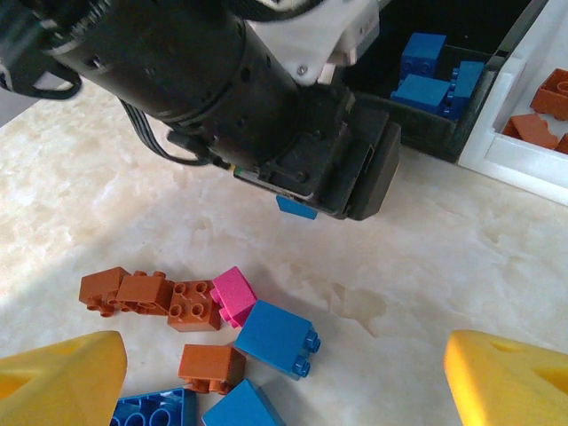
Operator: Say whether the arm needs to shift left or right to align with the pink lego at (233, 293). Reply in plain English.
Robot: The answer is left.
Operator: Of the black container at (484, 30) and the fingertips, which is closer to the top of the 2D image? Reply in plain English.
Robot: The black container at (484, 30) is closer to the top edge than the fingertips.
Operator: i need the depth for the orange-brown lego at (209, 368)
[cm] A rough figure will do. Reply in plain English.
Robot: Close to 21 centimetres.
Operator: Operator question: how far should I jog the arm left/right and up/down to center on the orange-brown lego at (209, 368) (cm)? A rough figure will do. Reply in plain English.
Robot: Slide 4 centimetres to the left and 10 centimetres down.
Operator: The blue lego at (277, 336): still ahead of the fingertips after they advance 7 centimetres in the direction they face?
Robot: yes
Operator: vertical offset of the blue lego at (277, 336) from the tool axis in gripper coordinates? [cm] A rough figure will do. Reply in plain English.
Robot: For the arm to point straight at the blue lego at (277, 336), its up/down shift in the end effector's frame is 8 centimetres down.
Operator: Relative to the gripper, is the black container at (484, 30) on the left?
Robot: no
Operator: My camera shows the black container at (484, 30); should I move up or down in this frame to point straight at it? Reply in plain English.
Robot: It has to go up to point at the black container at (484, 30).
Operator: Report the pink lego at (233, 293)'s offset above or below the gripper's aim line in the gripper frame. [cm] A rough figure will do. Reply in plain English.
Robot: In gripper coordinates, the vertical correction needed to align with the pink lego at (233, 293) is 7 centimetres down.
